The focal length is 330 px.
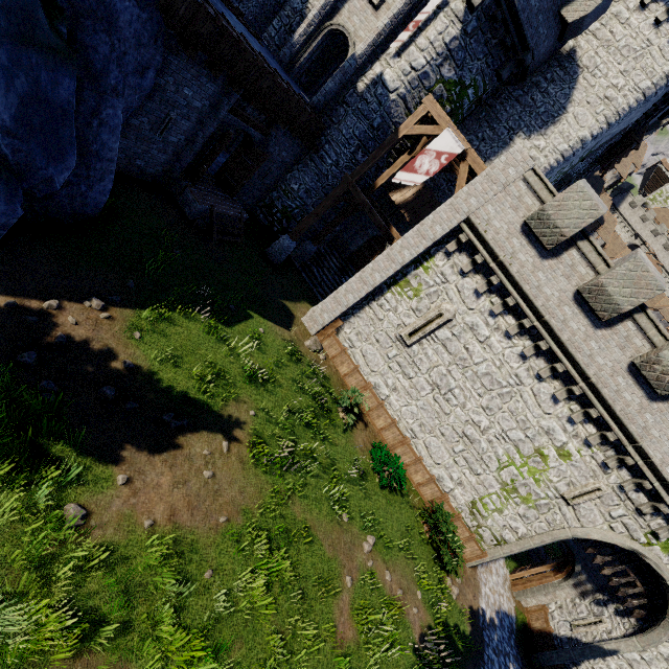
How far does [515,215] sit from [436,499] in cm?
1224

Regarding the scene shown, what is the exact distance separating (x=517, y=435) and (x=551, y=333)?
438cm

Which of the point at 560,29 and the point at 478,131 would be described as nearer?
the point at 560,29

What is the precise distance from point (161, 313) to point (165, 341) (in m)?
0.98

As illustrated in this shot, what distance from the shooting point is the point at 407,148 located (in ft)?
55.7

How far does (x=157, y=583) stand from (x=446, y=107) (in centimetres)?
2007

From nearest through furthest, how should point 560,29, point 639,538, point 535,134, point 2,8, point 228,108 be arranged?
point 2,8 → point 228,108 → point 639,538 → point 560,29 → point 535,134

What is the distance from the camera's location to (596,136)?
1605cm

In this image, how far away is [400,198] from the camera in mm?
18594

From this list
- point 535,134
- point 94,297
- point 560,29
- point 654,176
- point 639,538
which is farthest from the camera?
point 654,176

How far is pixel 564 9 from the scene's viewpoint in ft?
44.2

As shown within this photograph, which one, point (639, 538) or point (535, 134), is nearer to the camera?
point (639, 538)

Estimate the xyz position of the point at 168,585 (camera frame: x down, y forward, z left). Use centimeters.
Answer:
(459, 611, 303)

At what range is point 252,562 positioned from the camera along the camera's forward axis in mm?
7699

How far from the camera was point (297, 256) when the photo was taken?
62.9 feet

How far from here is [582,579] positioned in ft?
52.3

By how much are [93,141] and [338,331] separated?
10775 mm

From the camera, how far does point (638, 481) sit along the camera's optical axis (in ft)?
39.6

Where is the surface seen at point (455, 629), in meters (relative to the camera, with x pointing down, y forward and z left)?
(10.31, 11.68, -4.22)

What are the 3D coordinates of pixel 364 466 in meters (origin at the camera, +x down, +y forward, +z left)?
(5.27, 13.34, -1.19)

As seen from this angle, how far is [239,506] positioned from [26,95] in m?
9.45

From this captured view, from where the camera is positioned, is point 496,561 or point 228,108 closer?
point 228,108

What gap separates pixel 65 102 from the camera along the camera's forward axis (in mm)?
6977
